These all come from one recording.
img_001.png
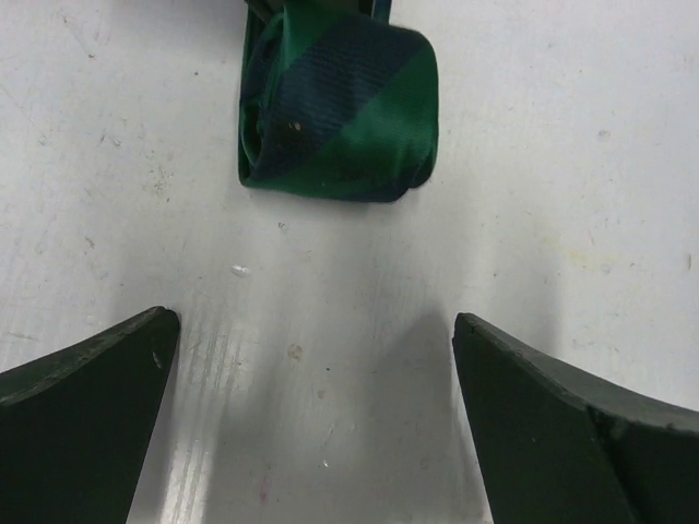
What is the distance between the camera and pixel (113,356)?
105 mm
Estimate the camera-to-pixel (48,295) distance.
147 mm
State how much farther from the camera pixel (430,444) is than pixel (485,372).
33 mm
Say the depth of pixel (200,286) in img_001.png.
154 mm
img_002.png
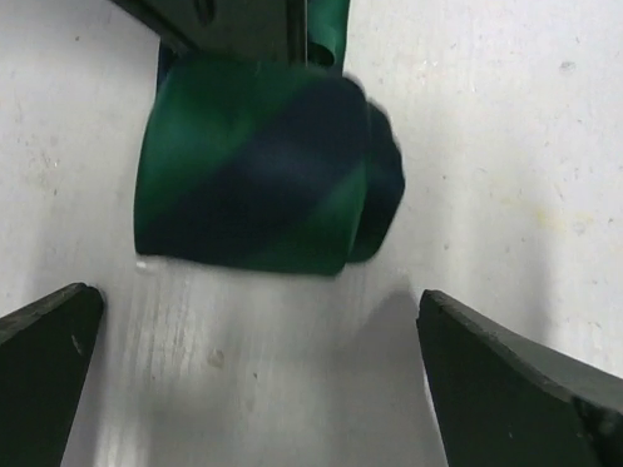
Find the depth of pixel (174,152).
109 mm
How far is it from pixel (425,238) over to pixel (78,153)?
107 mm
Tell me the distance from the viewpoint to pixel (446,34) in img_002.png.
180 mm
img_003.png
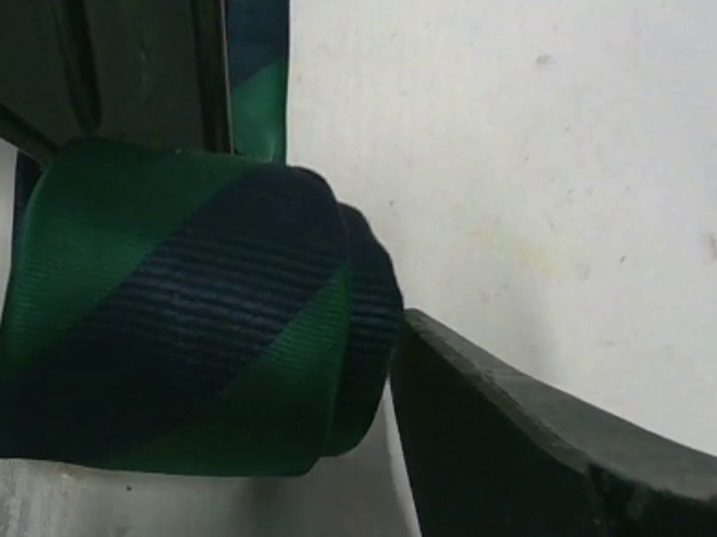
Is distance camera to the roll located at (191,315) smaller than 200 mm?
yes
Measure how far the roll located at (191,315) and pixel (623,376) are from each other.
108 mm
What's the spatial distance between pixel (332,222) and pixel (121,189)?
31 mm
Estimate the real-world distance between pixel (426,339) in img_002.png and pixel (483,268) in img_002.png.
35 mm
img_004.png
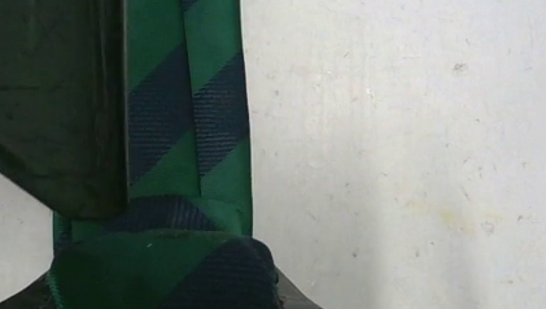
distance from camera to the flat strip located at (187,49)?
167 mm
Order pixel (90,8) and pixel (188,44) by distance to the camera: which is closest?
pixel (90,8)
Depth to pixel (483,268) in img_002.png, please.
165 mm
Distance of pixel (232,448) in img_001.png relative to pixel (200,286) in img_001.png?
52 mm
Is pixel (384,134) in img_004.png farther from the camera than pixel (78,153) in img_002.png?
yes
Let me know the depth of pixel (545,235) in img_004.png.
180 mm
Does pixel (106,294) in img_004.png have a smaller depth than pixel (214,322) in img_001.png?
yes
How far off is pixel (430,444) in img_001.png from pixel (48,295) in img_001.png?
133 mm
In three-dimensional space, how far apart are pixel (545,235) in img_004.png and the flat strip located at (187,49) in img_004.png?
121 mm
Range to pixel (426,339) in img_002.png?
143 mm
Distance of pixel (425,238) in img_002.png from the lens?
165 mm
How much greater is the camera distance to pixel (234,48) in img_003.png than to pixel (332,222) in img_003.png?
65 mm
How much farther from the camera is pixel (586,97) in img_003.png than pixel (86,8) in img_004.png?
126 mm
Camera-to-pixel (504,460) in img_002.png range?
94 mm
